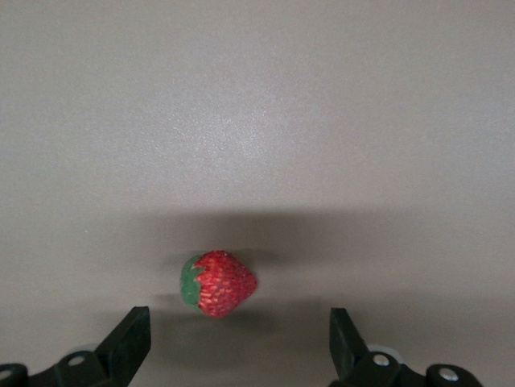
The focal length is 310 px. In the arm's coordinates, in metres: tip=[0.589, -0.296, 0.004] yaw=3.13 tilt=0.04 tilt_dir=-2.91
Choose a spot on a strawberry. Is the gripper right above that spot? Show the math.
Strawberry: pixel (217, 281)
Where the gripper would land: (240, 308)
Offset right in the image ≈ -0.009 m
Offset up in the image ≈ 0.024 m
Image right, in the arm's axes = (cos(yaw), sin(yaw)) = (cos(3.13), sin(3.13)) = (-1.000, 0.012)
Image up, in the arm's axes = (-sin(yaw), cos(yaw)) = (-0.012, -1.000)
Move = offset right × image right + offset up × image up = -0.009 × (-1.000, 0.012) + 0.024 × (-0.012, -1.000) = (0.009, -0.024) m
Target = tip + move = (0.589, -0.296) + (0.009, -0.024) = (0.598, -0.320) m
Length of the move = √(0.009² + (-0.024)²) = 0.026 m
Lined up (within 0.02 m)? 0.026 ≥ 0.02, so no
